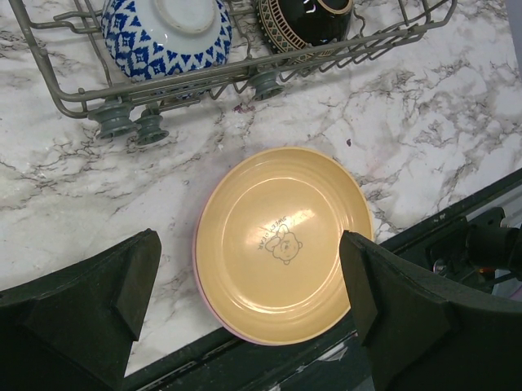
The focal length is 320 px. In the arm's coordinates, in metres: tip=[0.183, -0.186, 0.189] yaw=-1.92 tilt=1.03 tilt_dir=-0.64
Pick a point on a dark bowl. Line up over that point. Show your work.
Dark bowl: pixel (292, 24)
Spot straight below the gripper: (176, 234)
Gap right in the picture ≈ 0.097 m
Gap up in the picture ≈ 0.209 m
Picture right, in the arm's axes = (cos(yaw), sin(yaw)) = (cos(-1.92), sin(-1.92)) = (-0.342, -0.940)
Picture up, in the arm's axes = (-sin(yaw), cos(yaw)) = (0.940, -0.342)
Move = gap right * picture right + gap up * picture up = 0.097 * (-0.342, -0.940) + 0.209 * (0.940, -0.342) = (0.163, -0.163) m
New position = tip + move = (0.183, -0.186) + (0.163, -0.163) = (0.346, -0.349) m
Distance to move = sqrt(0.163^2 + (-0.163)^2) = 0.231 m
Lined up before the move (within 0.02 m)? 0.231 >= 0.02, so no
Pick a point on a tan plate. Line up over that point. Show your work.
Tan plate: pixel (276, 217)
Spot straight below the gripper: (176, 234)
Gap right in the picture ≈ 0.101 m
Gap up in the picture ≈ 0.017 m
Picture right, in the arm's axes = (cos(yaw), sin(yaw)) = (cos(-1.92), sin(-1.92)) = (-0.342, -0.940)
Picture up, in the arm's axes = (-sin(yaw), cos(yaw)) = (0.940, -0.342)
Move = gap right * picture right + gap up * picture up = 0.101 * (-0.342, -0.940) + 0.017 * (0.940, -0.342) = (-0.019, -0.101) m
New position = tip + move = (0.183, -0.186) + (-0.019, -0.101) = (0.164, -0.287) m
Distance to move = sqrt((-0.019)^2 + (-0.101)^2) = 0.103 m
Lined up before the move (within 0.02 m)? 0.103 >= 0.02, so no
